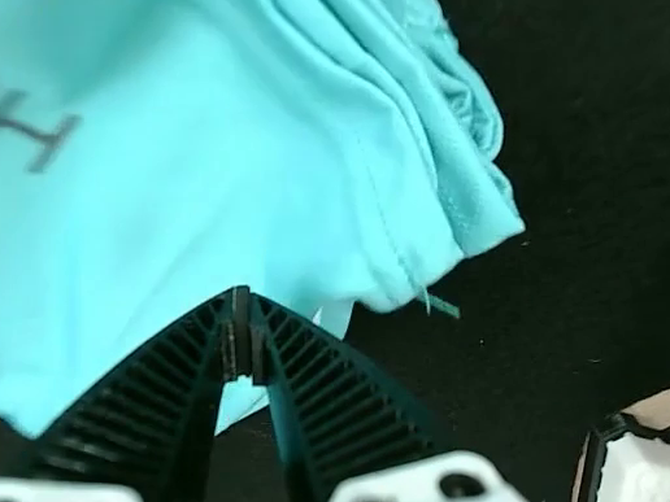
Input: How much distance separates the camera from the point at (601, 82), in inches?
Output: 6.1 inches
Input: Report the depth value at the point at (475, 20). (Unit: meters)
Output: 0.146 meters
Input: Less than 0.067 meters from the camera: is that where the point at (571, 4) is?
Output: no
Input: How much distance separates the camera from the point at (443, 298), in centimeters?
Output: 18.1 centimeters
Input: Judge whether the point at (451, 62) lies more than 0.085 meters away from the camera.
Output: yes
